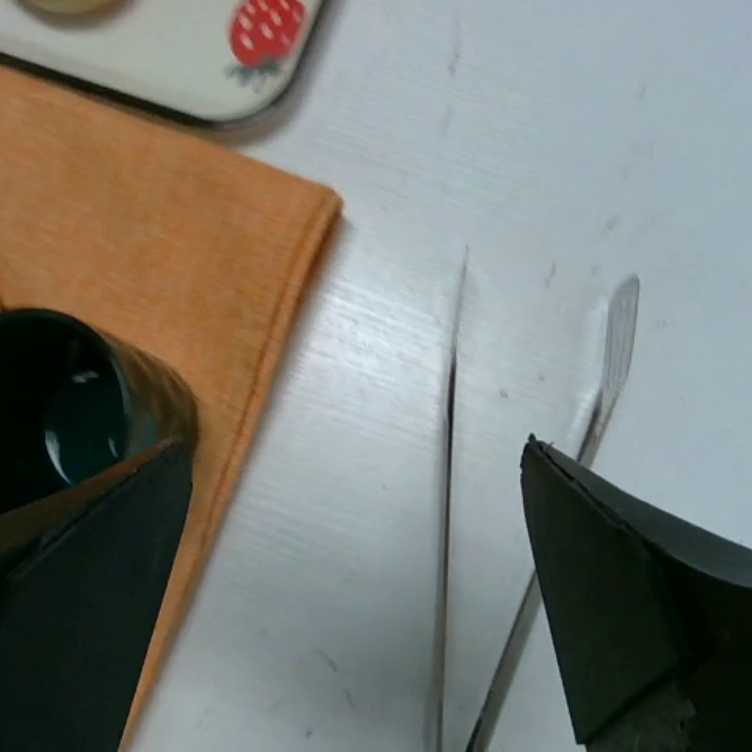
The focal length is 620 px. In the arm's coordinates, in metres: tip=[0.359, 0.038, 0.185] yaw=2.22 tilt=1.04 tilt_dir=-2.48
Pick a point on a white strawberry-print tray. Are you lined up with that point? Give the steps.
White strawberry-print tray: at (215, 61)
Going straight down, the gripper lands at: (372, 468)
Offset right in the image ≈ -0.090 m
Offset up in the image ≈ 0.221 m
Image right, in the arm's axes = (cos(yaw), sin(yaw)) = (cos(2.22), sin(2.22)) = (-0.605, 0.797)
Image up, in the arm's axes = (-sin(yaw), cos(yaw)) = (-0.797, -0.605)
Move = offset right * image right + offset up * image up = -0.090 * (-0.605, 0.797) + 0.221 * (-0.797, -0.605) = (-0.122, -0.205) m
Target = tip + move = (0.359, 0.038) + (-0.122, -0.205) = (0.237, -0.167) m
Length of the move = sqrt((-0.122)^2 + (-0.205)^2) = 0.239 m
Lined up (within 0.02 m)? 0.239 >= 0.02, so no
